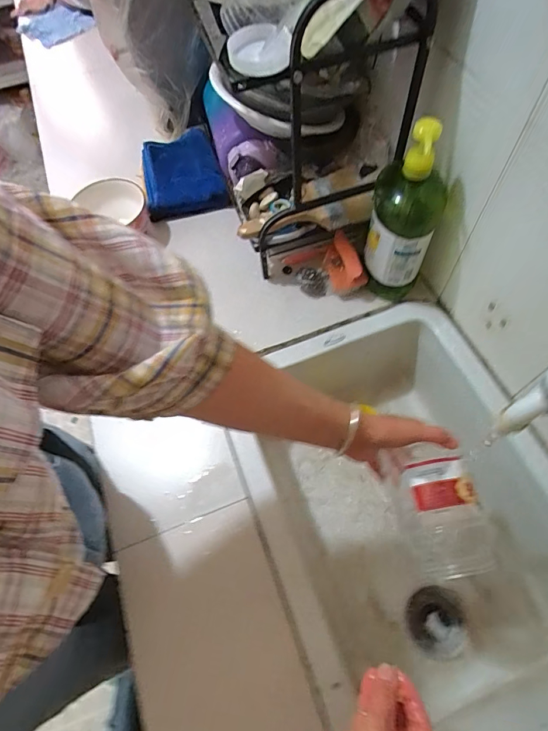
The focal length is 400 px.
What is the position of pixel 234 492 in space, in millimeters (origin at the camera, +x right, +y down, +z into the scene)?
(-54, 176, 547)

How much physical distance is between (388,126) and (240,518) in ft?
2.20

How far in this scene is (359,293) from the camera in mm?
684

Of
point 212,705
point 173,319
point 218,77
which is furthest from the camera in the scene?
point 218,77

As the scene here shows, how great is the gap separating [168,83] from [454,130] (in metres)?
0.55

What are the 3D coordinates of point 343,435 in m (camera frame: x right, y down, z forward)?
(0.072, 0.073, 0.410)

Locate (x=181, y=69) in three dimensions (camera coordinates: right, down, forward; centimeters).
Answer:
(-17.3, -55.3, 75.1)

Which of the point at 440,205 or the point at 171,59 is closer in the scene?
the point at 440,205

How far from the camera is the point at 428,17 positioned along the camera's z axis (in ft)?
1.54

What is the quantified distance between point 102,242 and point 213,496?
392 mm

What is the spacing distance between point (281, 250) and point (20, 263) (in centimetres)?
54.2

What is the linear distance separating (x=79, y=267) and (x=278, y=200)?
494 mm

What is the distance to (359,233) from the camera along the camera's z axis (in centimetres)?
71.7

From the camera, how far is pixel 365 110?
0.66 meters

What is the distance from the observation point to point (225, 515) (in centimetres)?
53.6

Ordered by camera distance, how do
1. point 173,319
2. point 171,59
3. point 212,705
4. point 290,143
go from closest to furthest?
point 173,319
point 212,705
point 290,143
point 171,59

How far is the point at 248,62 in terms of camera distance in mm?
433

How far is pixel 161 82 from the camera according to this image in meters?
0.77

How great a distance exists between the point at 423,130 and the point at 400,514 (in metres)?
0.48

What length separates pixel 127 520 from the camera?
1.782 ft

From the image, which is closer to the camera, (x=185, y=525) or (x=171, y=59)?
(x=185, y=525)

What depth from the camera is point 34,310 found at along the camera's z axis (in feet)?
0.72
